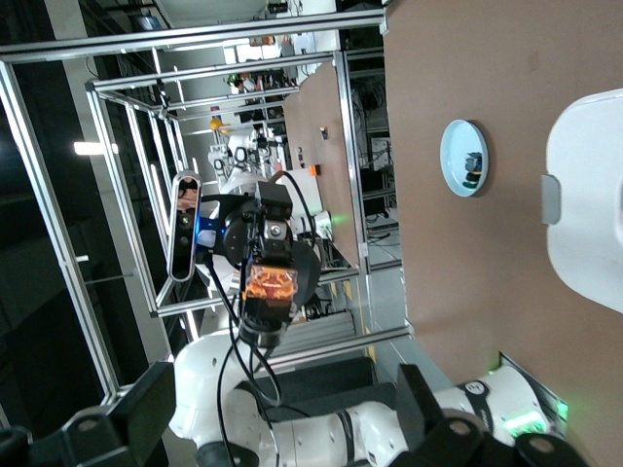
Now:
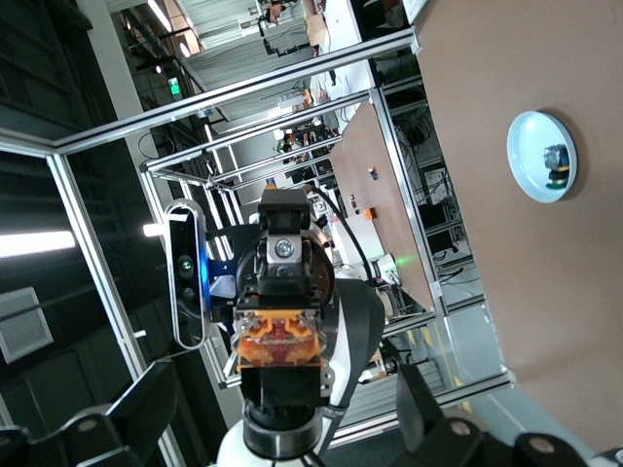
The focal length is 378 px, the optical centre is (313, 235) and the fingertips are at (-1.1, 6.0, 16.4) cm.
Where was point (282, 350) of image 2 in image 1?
[272, 290]
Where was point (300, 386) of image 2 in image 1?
[278, 310]
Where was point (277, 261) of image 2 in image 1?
[271, 237]
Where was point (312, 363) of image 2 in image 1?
[288, 299]
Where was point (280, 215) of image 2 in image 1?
[274, 207]
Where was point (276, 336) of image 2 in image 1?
[271, 282]
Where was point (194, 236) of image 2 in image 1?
[195, 201]
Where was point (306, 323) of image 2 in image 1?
[288, 277]
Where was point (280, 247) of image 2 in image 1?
[274, 229]
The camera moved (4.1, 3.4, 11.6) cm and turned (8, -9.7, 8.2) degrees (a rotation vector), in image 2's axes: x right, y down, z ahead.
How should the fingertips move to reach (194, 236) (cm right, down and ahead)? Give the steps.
Match in image 1: (195, 201)
Lens distortion: small
Corrected for the turn = (195, 201) rotated by (-8, 9.7, -8.2) degrees = (262, 266)
Parallax in x = 262 - 194 = 68 px
Pixels from centre = 262 - 313 = -51 px
Depth = (focal length * move right - pixels from centre * move ahead) / parallax = (378 * 4.1 - (-51) * 11.6) / 68 = (1549.8 - (-591.6)) / 68 = 2141.4 / 68 = 31.5 cm
Right of the camera = (x - centre x) * depth / focal length = (194 - 313) * 31.5 / 378 = -9.9 cm
Down from the camera = (y - centre y) * depth / focal length = (236 - 235) * 31.5 / 378 = 0.1 cm
From the fingertips = (right, down, depth) - fingertips = (-9.9, 0.1, 31.5) - (-1.1, 6.0, 16.4) = (-8.8, -5.9, 15.1) cm
Would the fingertips close on that exact spot? no
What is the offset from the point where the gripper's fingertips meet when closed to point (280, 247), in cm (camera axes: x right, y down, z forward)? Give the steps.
Match in image 1: (274, 229)
Lens distortion: small
Corrected for the turn = (274, 229) rotated by (-8, 9.7, -8.2) degrees = (341, 283)
Parallax in x = 341 - 280 = 61 px
Pixels from centre = 341 - 313 = 28 px
Depth = (focal length * move right - pixels from centre * move ahead) / parallax = (378 * 4.1 - 28 * 11.6) / 61 = (1549.8 - 324.8) / 61 = 1225 / 61 = 20.1 cm
Right of the camera = (x - centre x) * depth / focal length = (280 - 313) * 20.1 / 378 = -1.8 cm
Down from the camera = (y - centre y) * depth / focal length = (247 - 235) * 20.1 / 378 = 0.6 cm
From the fingertips = (right, down, depth) - fingertips = (-1.8, 0.6, 20.1) - (-1.1, 6.0, 16.4) = (-0.7, -5.4, 3.7) cm
Would the fingertips close on that exact spot? no
